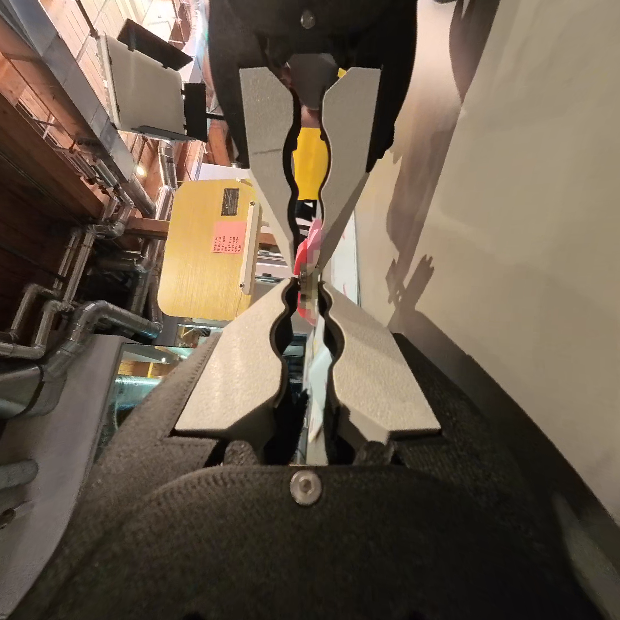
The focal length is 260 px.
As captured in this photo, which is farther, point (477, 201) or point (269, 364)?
point (477, 201)

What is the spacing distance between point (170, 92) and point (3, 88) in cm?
247.3

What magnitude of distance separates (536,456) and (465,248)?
0.249 feet

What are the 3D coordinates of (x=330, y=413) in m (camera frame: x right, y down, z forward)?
(0.021, 0.108, 0.270)

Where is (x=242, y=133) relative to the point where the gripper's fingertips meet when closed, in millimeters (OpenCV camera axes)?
(-34, -74, -21)

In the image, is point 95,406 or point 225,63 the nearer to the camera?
point 225,63

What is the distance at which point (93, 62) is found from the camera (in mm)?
3179

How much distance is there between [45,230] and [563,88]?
13.465 feet

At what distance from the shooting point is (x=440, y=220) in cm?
12.9

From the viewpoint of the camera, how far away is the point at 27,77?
6.440ft

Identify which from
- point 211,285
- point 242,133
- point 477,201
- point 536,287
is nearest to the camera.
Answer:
point 536,287

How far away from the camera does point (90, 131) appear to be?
92.21 inches

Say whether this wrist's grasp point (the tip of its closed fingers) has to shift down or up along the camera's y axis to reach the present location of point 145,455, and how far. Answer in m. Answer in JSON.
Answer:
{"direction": "down", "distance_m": 0.048}

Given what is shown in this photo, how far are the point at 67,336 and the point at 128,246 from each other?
1515 millimetres

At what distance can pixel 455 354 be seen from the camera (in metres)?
0.108

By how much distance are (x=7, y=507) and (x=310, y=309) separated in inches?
141.08

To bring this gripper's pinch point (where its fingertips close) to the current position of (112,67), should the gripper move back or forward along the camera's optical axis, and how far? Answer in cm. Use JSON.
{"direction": "forward", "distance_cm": 53.0}

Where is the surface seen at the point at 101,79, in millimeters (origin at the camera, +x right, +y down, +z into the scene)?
(-2679, -2956, 3338)

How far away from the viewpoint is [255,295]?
4.572 metres

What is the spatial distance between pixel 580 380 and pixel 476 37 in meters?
0.149

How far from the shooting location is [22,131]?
2.001 meters

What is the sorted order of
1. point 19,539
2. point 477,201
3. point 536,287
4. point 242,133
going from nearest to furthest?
1. point 536,287
2. point 477,201
3. point 242,133
4. point 19,539

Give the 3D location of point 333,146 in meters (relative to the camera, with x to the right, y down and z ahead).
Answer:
(0.012, -0.082, 0.130)

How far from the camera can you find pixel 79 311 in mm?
2497

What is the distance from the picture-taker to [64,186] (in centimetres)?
241.4

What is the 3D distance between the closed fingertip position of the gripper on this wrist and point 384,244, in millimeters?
84

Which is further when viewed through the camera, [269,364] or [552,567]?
[269,364]
